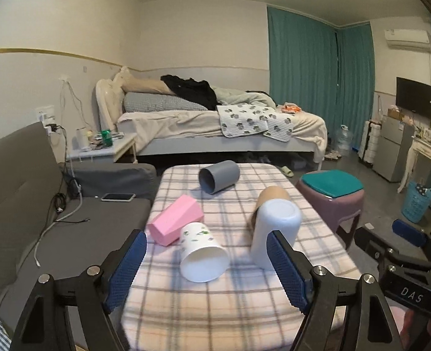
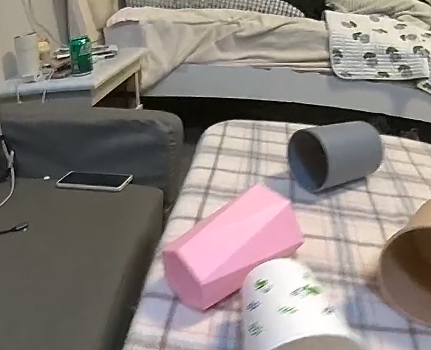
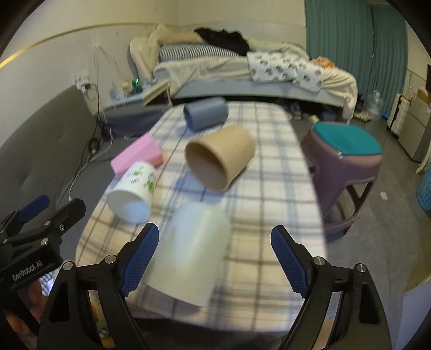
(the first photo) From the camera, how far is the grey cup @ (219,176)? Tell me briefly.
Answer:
About 477mm from the camera.
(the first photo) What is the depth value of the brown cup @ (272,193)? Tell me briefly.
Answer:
Estimated at 358mm.
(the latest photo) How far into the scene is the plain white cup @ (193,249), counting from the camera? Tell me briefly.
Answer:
134mm, roughly.
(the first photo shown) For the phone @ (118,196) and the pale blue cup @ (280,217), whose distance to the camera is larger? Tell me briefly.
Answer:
Farther: the phone
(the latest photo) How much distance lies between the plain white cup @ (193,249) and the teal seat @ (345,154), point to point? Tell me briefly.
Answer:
About 490mm, straight-line.
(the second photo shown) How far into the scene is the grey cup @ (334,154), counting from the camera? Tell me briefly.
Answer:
Estimated at 388mm.
